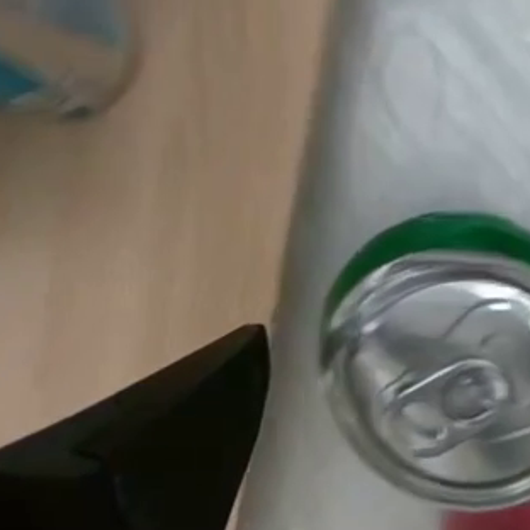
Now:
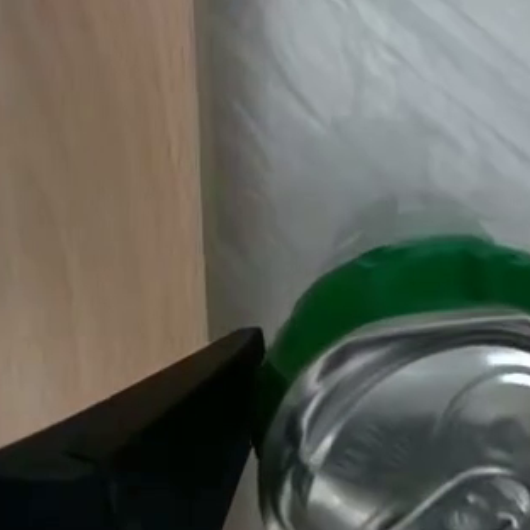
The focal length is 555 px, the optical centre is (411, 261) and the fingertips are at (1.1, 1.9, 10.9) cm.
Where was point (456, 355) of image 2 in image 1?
[471, 284]
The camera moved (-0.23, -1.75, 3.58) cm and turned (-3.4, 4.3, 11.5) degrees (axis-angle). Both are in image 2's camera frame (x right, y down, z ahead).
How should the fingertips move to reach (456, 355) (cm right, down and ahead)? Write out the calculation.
Match in image 1: (471, 284)
Lens distortion: small
Corrected for the turn = (471, 284) rotated by (3.4, -4.3, -11.5) degrees = (429, 243)
Disparity in y = 243 − 355 = -112 px
Pixels from centre = 243 − 261 = -18 px
Depth = (focal length × move down − pixels from centre × move ahead) ÷ disparity = (555 × (-1.75) − (-18) × 3.58) ÷ (-112) = (-971.25 − (-64.44)) ÷ (-112) = -906.81 ÷ (-112) = 8.1 cm
Right of the camera = (x − centre x) × depth ÷ focal length = (456 − 411) × 8.1 ÷ 555 = 0.7 cm
Down from the camera = (y − centre y) × depth ÷ focal length = (355 − 261) × 8.1 ÷ 555 = 1.4 cm
From the fingertips = (right, down, depth) − fingertips = (0.7, 1.4, 8.1) − (1.1, 1.9, 10.9) = (-0.4, -0.5, -2.8) cm
Is that point where the fingertips would close? maybe
